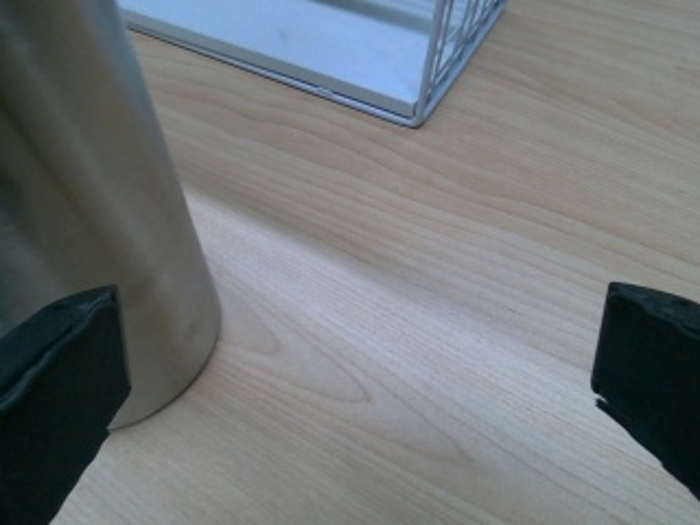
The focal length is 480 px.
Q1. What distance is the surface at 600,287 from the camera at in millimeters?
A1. 218

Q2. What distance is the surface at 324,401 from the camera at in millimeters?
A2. 181

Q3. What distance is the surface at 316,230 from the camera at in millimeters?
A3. 225

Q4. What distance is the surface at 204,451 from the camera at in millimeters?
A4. 168

